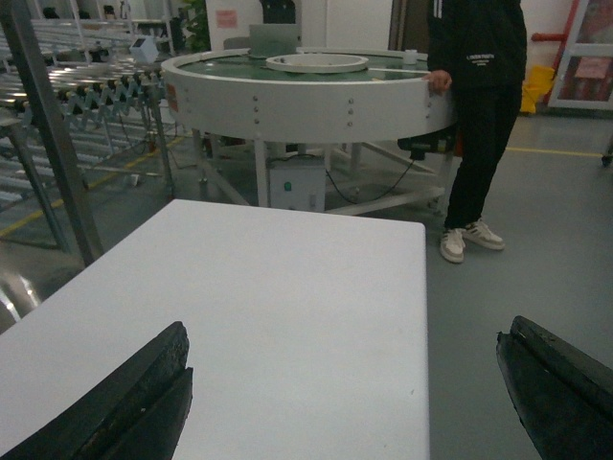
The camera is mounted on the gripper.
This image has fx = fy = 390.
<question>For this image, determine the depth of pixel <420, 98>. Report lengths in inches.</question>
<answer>64.4 inches</answer>
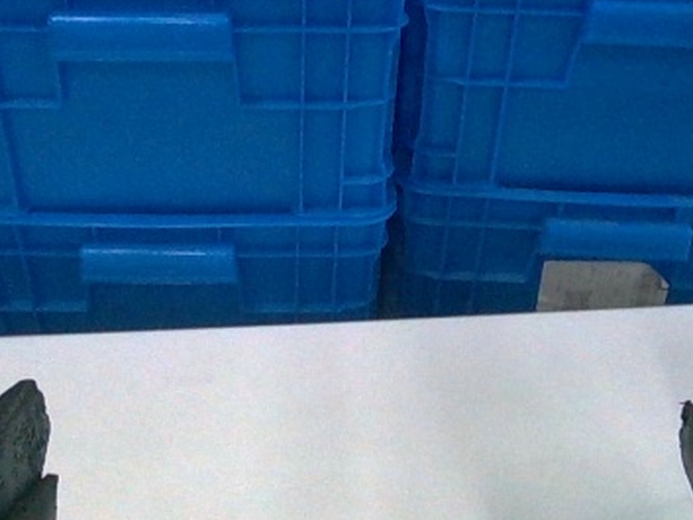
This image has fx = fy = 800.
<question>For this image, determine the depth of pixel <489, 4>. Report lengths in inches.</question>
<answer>19.4 inches</answer>
